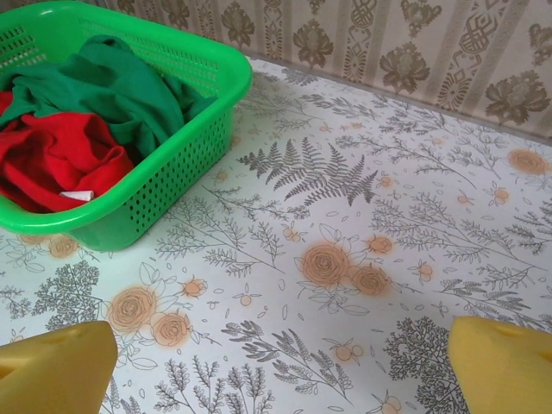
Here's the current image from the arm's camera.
Input: What left-right shift would put the TCP in line with the green cloth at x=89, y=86, in centimetres? Positive means left.
Output: 16.2
Input: how much further does the gripper need to advance to be level with the green cloth
Answer in centimetres.
Output: 23.5
